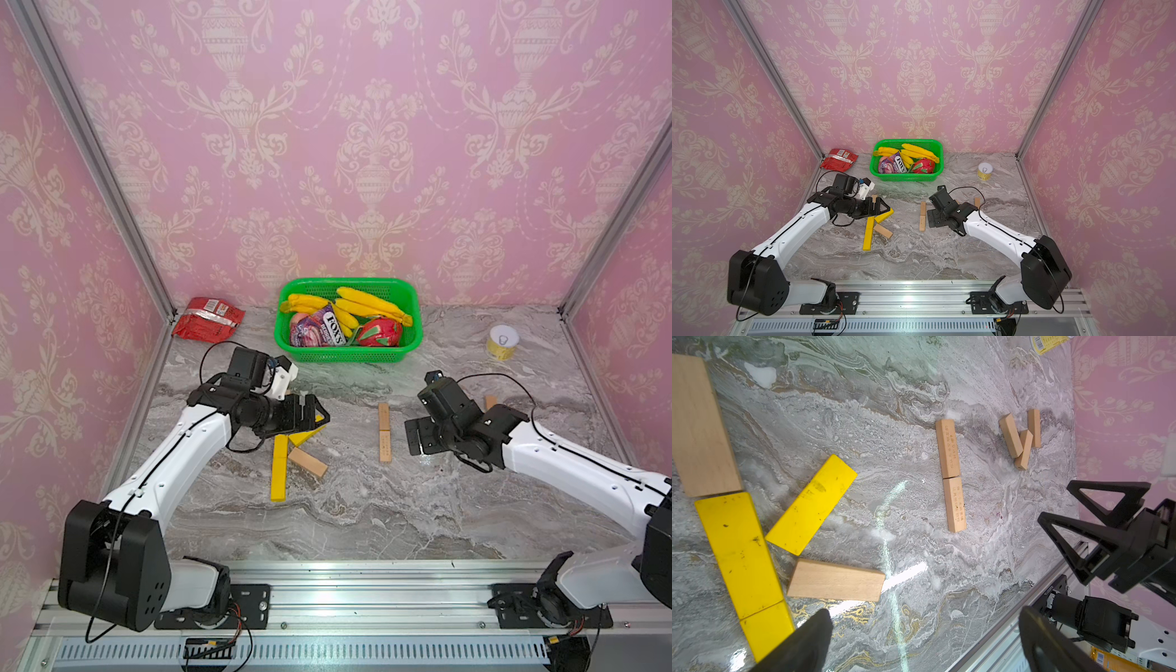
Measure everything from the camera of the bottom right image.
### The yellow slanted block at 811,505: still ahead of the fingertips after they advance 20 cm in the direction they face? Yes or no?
No.

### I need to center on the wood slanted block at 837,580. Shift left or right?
That's left.

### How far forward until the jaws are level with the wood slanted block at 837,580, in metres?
Around 0.078 m forward.

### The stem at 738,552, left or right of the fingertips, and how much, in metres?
Something like 0.144 m to the left.

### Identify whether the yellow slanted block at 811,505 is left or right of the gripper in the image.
Left for the yellow slanted block at 811,505.

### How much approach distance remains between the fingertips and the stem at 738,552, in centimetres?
About 5.6 cm along the axis.

